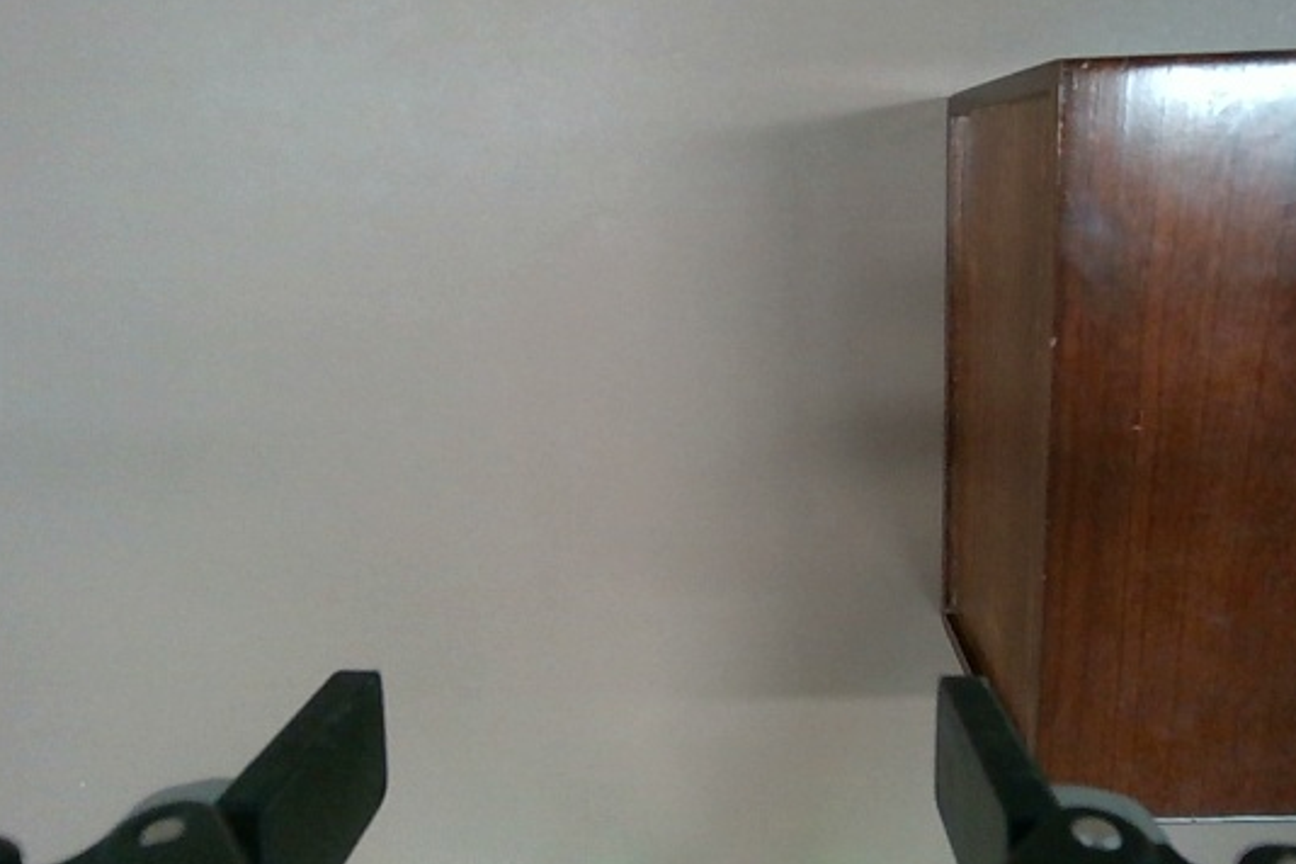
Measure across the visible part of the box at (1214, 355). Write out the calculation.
Real size ≈ 33.7 cm
Opposite edges: (1214, 57), (1214, 814)
Size in pixels = 814 - 57 = 757 px
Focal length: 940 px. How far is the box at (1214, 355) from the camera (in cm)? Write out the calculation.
Distance = focal length × real size / size in pixels = 940 × 33.7 / 757 = 41.8 cm
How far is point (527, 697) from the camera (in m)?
0.673
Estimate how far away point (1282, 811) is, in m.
0.432
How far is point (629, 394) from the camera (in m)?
0.625
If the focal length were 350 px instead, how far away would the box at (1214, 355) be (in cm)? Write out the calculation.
Distance = focal length × real size / size in pixels = 350 × 33.7 / 757 = 15.6 cm
